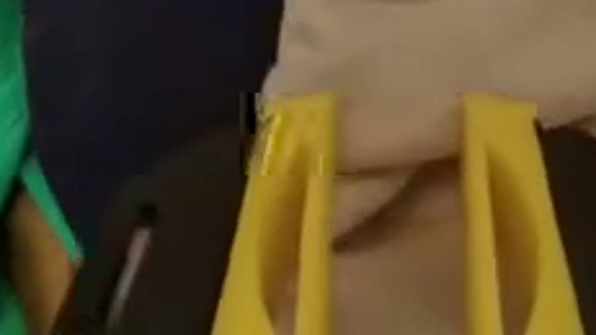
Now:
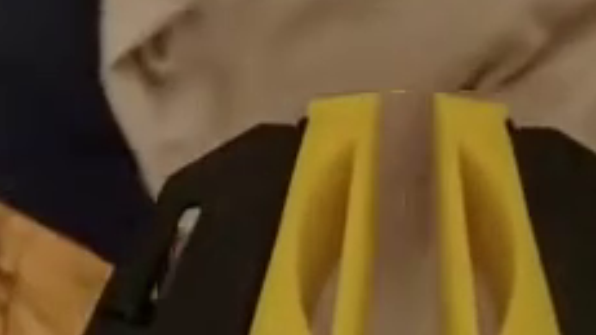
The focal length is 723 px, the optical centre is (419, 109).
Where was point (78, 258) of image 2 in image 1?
out of view
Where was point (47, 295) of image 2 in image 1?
out of view
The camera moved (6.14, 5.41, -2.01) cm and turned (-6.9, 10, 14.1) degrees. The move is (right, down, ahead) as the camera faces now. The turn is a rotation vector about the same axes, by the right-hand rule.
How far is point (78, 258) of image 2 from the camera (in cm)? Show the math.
In image 1: out of view, so can't triangulate
Depth by eye: about 27.7 cm
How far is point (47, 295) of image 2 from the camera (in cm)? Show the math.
In image 1: out of view, so can't triangulate
Depth by eye: about 27.3 cm
